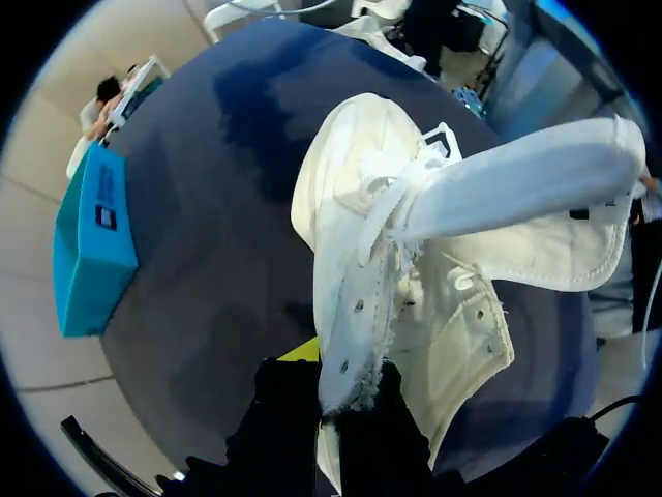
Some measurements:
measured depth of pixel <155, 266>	28.8 cm.
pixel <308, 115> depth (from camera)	29.2 cm.
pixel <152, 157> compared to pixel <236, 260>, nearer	Pixel <236, 260>.
